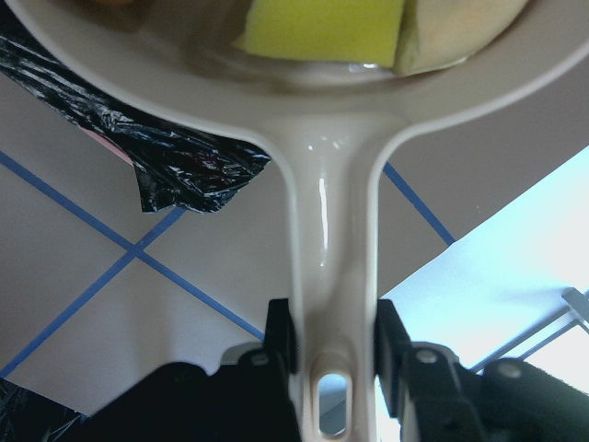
In this image, is the spot at column 77, row 105 over 20 centimetres away from the camera? Answer in JSON.

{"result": true}

how far the spot at column 451, row 134 from the spot at column 375, row 122
(Unit: cm) No need to be exact. Answer in JSON.

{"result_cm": 30}

What is the depth value of the spot at column 467, row 316? (Unit: cm) No need to be exact. Answer in JSON.

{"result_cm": 157}

In terms of distance to the camera, which is greater: the spot at column 375, row 122 or the spot at column 93, row 157? Answer in JSON.

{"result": "spot at column 93, row 157"}

Which lies at a shorter distance from the camera: the spot at column 451, row 134 or the spot at column 358, row 264? Answer in JSON.

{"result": "spot at column 358, row 264"}

Give me the depth of the spot at column 294, row 109. (Unit: cm) No need to be exact. Answer in JSON.

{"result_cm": 16}

Estimate the true distance between the spot at column 93, row 157 and the spot at column 358, row 264. (Unit: cm) No need to be exact. Answer in JSON.

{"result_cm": 31}

Between the spot at column 294, row 109 and the spot at column 467, row 316, what's the distance? (Unit: cm) No need to be exact. Answer in JSON.

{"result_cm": 159}

